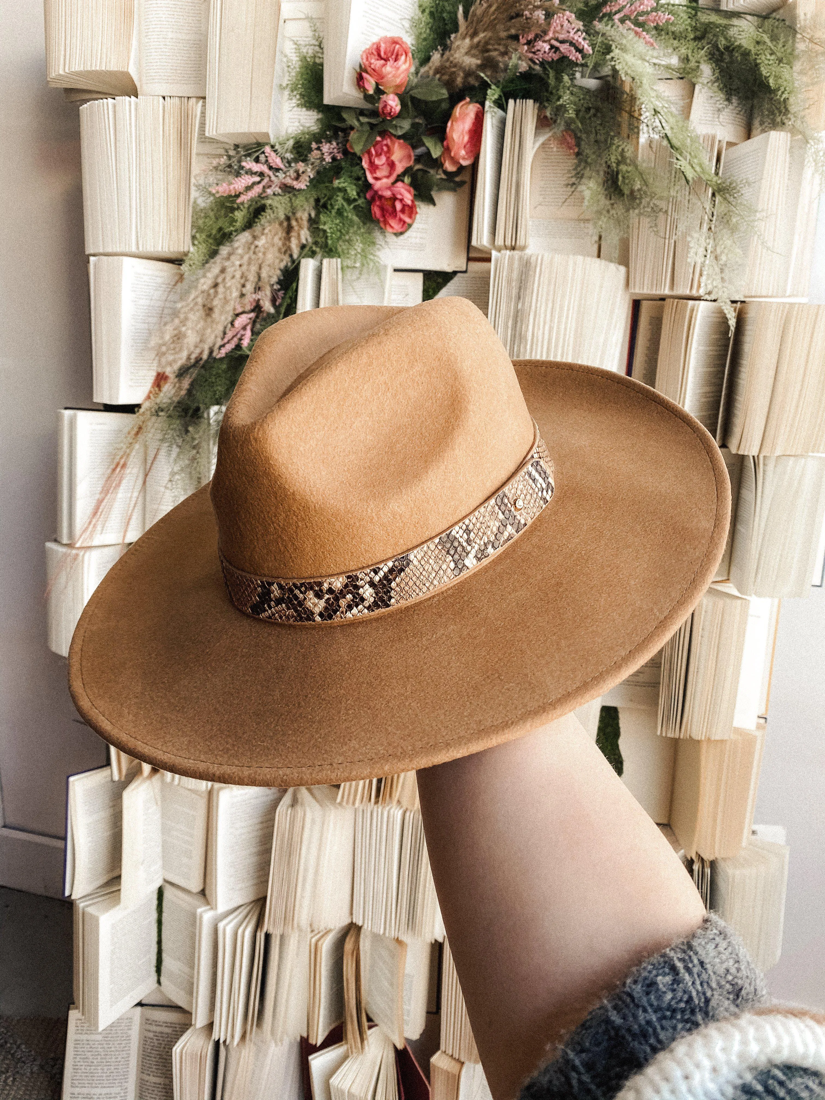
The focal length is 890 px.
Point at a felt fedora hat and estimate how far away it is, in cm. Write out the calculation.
Location: (399, 557)
Edge pixels: (69, 683), (707, 436)
Size in pixels = √((707 − 69)² + (683 − 436)²) = 684 px
Actual size ≈ 43.2 cm
Distance from the camera = focal length × actual size ÷ size in pixels = 890 × 43.2 ÷ 684 = 56.2 cm
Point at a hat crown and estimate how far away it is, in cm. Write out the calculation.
Location: (363, 437)
Edge pixels: (218, 525), (506, 353)
Size in pixels = √((506 − 218)² + (525 − 353)²) = 335 px
Actual size ≈ 21.3 cm
Distance from the camera = focal length × actual size ÷ size in pixels = 890 × 21.3 ÷ 335 = 56.6 cm
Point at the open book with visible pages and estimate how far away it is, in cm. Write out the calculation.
Location: (139, 175)
Edge pixels: (135, 255), (141, 96)
Size in pixels = √((141 − 135)² + (255 − 96)²) = 159 px
Actual size ≈ 18.0 cm
Distance from the camera = focal length × actual size ÷ size in pixels = 890 × 18.0 ÷ 159 = 100.8 cm
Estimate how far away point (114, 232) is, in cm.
101.9
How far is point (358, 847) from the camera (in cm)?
108.1
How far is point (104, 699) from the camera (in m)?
0.593
